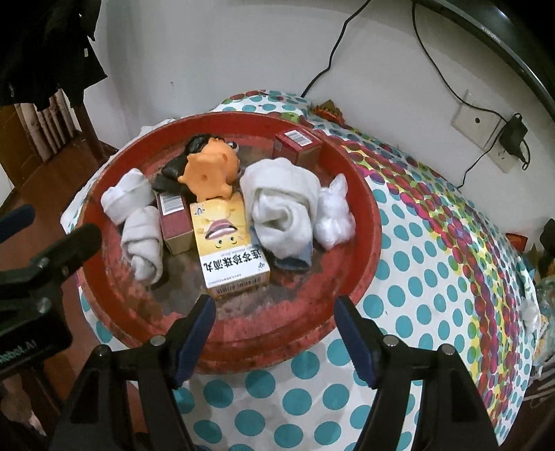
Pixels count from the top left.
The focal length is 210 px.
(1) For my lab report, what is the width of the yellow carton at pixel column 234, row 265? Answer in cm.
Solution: It measures about 4.4 centimetres.
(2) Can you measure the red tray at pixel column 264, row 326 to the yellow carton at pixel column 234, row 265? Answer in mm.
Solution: 57 millimetres
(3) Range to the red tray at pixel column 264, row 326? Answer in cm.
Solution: Approximately 16.6 centimetres.
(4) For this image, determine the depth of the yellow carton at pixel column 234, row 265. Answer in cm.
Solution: The camera is 15.9 centimetres from the yellow carton at pixel column 234, row 265.
